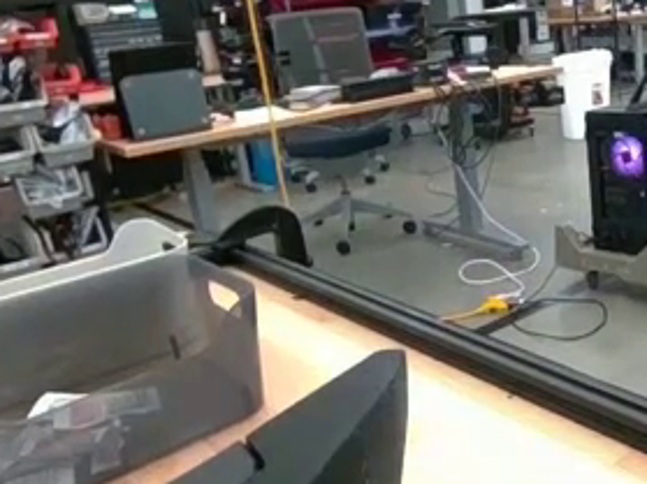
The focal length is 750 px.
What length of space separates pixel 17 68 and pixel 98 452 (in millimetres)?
2494

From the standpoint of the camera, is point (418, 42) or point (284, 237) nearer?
point (284, 237)

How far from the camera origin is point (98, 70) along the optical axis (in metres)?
3.252

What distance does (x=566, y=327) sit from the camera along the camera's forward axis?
2.274 m

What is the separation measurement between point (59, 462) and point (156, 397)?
6.1cm

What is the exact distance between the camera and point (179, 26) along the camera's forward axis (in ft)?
16.352

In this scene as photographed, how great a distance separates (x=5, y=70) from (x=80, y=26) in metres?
0.457

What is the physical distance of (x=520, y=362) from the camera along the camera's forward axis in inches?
18.59

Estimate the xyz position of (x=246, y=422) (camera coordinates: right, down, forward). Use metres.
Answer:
(-0.047, 0.119, 0.516)

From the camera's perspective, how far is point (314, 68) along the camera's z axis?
3.168 metres

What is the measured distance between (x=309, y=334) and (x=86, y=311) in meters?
0.163

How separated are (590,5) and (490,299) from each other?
2.607m

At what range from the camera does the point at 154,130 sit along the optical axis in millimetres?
2895

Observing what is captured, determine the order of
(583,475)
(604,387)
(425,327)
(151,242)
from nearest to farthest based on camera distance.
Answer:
(583,475)
(604,387)
(425,327)
(151,242)

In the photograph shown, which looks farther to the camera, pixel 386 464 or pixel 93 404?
pixel 93 404

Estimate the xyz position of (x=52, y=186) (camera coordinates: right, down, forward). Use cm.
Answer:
(-89.3, -18.8, 279.2)

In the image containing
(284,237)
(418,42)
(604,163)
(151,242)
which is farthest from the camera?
(418,42)

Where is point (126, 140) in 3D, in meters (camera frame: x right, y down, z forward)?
(-0.672, -0.360, 2.862)

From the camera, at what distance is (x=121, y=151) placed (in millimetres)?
2769

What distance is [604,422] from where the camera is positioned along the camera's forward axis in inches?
15.91

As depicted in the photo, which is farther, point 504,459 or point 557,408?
point 557,408

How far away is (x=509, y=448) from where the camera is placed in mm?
399

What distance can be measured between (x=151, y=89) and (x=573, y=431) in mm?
2647
